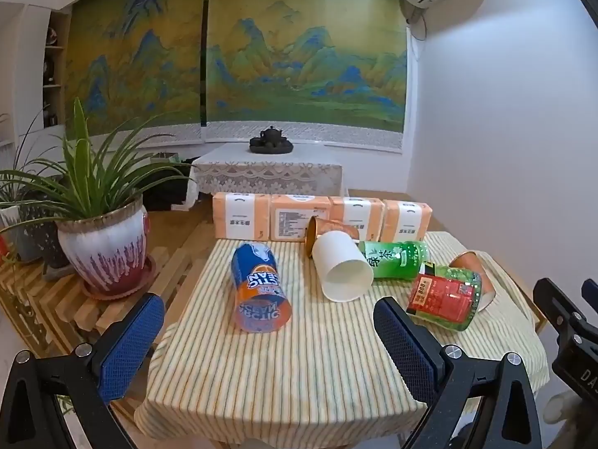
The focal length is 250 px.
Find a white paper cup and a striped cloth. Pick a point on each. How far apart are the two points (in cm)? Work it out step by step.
White paper cup: pixel (342, 267), depth ~ 32.5 cm
Striped cloth: pixel (289, 373), depth ~ 24.0 cm
Offset in the image plane ~ 12.8 cm
Depth offset = 32.5 - 24.0 = 8.5 cm
Distance = sqrt(offset in the image plane**2 + depth offset**2) = sqrt(12.8**2 + 8.5**2) = 15.4 cm
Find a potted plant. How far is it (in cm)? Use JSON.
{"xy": [103, 245], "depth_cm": 29.5}
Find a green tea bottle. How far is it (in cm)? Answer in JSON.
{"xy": [394, 259], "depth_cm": 36.0}
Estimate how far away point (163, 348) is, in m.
0.26
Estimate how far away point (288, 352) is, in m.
0.27
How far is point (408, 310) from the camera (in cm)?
28.6
